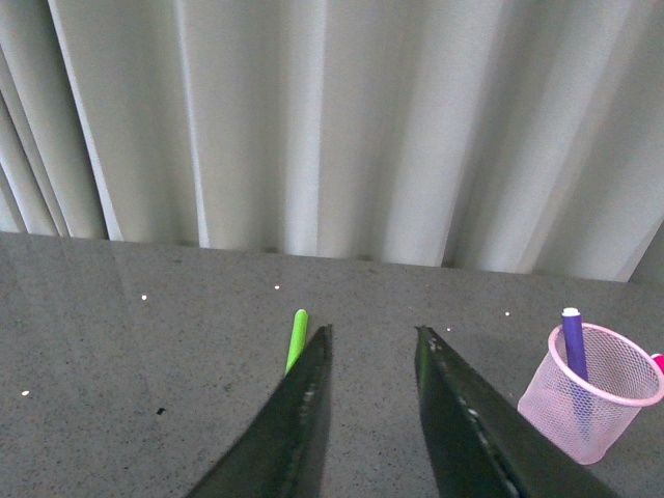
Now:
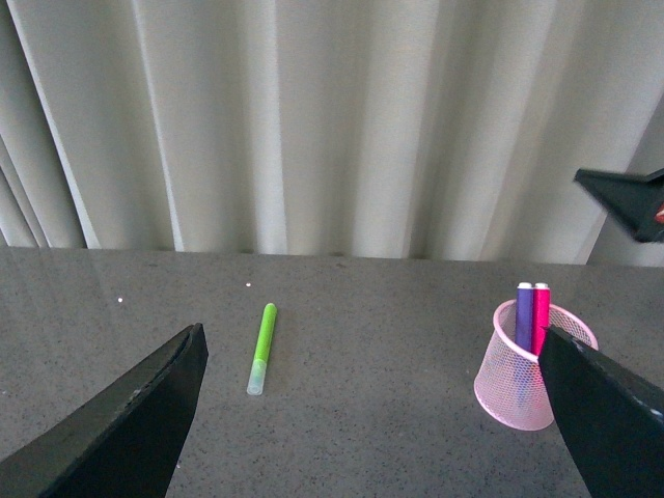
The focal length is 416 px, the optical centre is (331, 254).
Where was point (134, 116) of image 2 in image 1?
[166, 105]
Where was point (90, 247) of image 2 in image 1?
[112, 239]
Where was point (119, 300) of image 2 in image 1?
[143, 298]
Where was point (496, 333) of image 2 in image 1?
[551, 360]
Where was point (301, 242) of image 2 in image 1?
[331, 244]
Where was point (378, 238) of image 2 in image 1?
[412, 243]
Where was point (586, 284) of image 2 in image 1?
[629, 304]
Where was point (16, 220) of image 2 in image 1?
[37, 207]
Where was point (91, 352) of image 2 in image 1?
[115, 353]
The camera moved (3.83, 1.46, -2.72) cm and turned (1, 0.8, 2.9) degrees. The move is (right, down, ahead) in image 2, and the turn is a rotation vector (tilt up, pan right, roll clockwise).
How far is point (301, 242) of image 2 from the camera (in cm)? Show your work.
In image 1: (331, 244)
Lens distortion: small
Corrected for the turn = (331, 244) rotated by (-1, -0.8, -2.9) degrees = (325, 251)
Shift in x = 325 - 301 = 24 px
Pixels from centre = 325 - 331 = -6 px
Depth = (focal length * move right - pixels from centre * move ahead) / shift = (416 * 3.83 - (-6) * (-2.72)) / 24 = (1593.28 - 16.32) / 24 = 1576.96 / 24 = 65.7 cm
